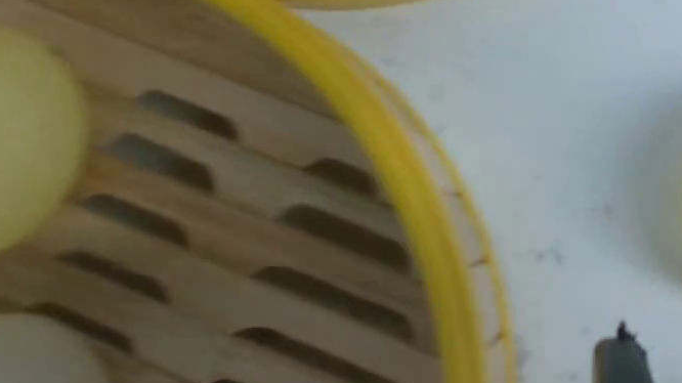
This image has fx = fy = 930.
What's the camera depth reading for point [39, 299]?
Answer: Roughly 0.25 m.
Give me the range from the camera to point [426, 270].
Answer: Roughly 0.18 m.
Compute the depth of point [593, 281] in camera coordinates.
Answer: Roughly 0.24 m.
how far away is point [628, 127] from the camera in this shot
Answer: Roughly 0.24 m.
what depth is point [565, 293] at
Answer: Roughly 0.24 m.
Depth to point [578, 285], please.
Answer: Roughly 0.24 m.
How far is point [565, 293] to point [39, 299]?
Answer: Roughly 0.13 m.
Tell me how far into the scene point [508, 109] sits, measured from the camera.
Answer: Roughly 0.25 m.
